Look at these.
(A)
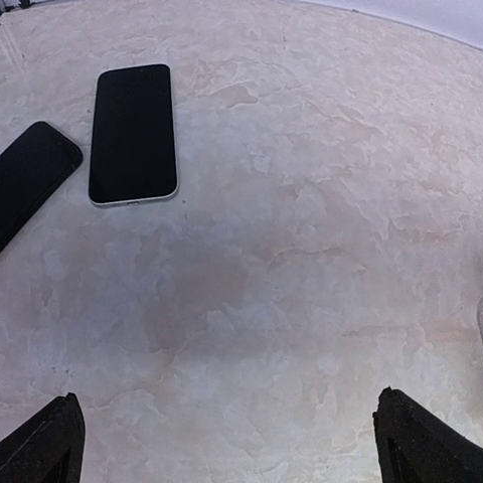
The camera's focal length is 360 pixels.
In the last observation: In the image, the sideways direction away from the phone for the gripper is right.
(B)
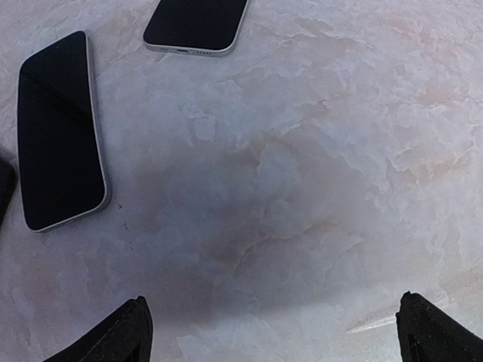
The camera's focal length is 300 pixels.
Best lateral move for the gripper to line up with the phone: left.
